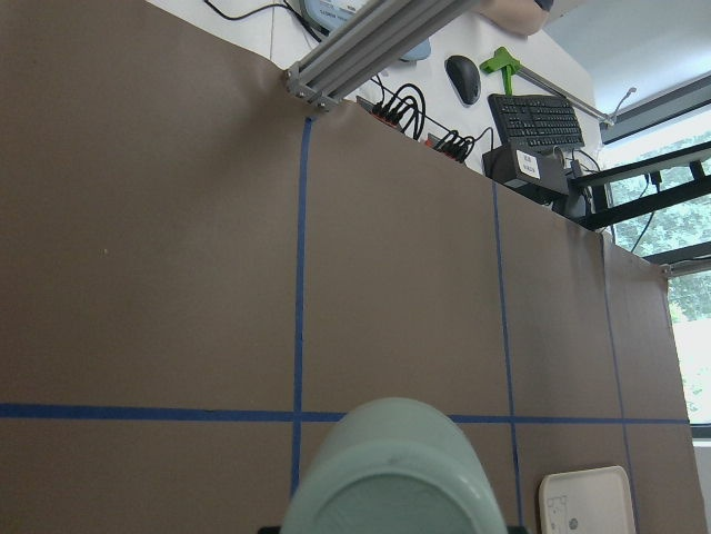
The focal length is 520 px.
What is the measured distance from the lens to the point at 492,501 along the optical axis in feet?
0.429

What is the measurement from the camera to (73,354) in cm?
39.9

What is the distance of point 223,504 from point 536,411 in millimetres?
539

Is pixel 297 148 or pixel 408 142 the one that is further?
pixel 408 142

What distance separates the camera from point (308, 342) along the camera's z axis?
54.9 cm

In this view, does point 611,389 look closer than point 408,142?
No

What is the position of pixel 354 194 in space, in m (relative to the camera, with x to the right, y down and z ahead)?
(-0.001, -0.094, 0.648)

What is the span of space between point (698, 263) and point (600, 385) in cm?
57.7

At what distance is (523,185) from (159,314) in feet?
2.801

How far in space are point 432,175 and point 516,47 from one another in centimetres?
76.1

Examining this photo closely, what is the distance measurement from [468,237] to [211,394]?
1.557 feet

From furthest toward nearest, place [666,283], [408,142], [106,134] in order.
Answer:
1. [666,283]
2. [408,142]
3. [106,134]

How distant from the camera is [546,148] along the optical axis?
4.183ft

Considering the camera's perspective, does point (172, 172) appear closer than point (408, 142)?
Yes

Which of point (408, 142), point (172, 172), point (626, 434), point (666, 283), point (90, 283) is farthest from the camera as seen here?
point (666, 283)

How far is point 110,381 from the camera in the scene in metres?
0.412

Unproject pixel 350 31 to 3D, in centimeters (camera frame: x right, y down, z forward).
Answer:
(-0.5, -24.3, 52.7)

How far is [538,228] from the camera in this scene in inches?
37.47

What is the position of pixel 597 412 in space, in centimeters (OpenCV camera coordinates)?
(44.4, 26.3, 94.8)

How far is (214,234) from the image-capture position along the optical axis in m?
0.505

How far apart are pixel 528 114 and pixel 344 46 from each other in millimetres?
839

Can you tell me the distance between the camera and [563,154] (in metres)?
1.358

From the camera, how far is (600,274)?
1096 millimetres
